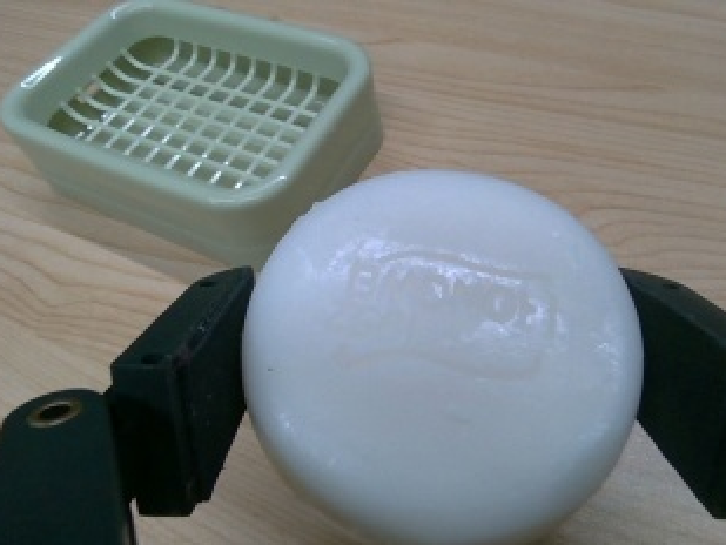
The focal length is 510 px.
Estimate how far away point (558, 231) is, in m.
0.081
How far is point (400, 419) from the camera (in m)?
0.071
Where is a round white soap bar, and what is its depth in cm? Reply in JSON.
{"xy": [442, 341], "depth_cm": 7.4}
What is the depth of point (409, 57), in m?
0.228
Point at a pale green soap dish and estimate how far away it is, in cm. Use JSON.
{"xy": [191, 120], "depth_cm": 19.4}
